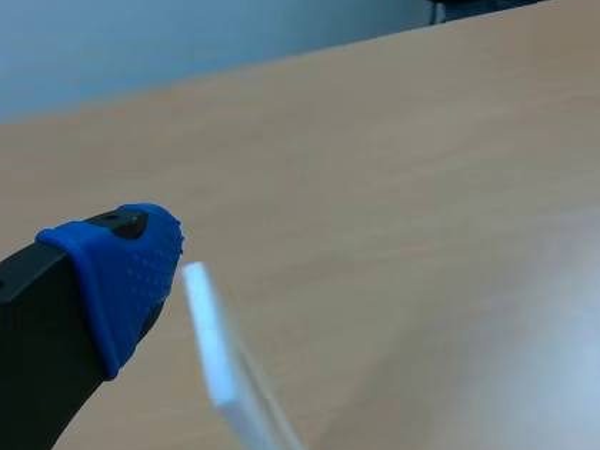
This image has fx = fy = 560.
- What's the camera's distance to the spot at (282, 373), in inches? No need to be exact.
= 12
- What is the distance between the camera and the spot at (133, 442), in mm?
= 286
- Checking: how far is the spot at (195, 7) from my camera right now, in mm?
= 670
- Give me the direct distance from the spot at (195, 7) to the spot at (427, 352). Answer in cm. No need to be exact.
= 54
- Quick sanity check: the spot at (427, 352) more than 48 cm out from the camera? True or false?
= False.
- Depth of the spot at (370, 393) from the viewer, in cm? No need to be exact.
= 28
